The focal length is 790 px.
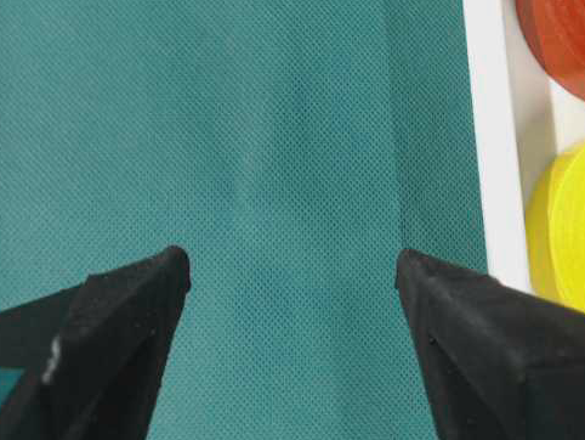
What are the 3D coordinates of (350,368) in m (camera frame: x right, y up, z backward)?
(0.017, -0.045, -0.236)

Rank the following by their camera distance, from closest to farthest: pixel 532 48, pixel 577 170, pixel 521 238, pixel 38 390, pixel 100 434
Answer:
pixel 38 390 < pixel 100 434 < pixel 521 238 < pixel 577 170 < pixel 532 48

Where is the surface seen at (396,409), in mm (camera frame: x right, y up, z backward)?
(31, -57, -235)

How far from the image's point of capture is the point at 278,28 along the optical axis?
248mm

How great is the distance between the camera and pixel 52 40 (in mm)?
238

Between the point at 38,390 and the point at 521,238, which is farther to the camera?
the point at 521,238

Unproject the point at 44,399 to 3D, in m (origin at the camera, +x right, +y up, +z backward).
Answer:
(-0.028, -0.020, -0.088)

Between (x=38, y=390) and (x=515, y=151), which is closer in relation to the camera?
(x=38, y=390)

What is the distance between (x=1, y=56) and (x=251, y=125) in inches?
3.00

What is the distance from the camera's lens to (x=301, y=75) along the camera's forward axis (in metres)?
0.247

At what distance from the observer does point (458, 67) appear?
0.253 m

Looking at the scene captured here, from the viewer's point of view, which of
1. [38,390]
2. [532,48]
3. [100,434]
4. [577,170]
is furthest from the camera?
[532,48]

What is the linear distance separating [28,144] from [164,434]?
3.68 inches

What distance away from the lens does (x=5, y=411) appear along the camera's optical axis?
0.080m

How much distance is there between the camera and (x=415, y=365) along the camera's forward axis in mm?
238

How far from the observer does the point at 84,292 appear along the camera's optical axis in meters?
0.119

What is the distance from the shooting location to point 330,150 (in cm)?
24.5

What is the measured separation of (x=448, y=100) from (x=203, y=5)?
0.270 ft

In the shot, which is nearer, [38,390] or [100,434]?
[38,390]

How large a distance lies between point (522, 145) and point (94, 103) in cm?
13.3

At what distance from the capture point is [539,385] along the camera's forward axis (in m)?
0.088

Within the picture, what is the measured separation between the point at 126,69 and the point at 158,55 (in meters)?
0.011
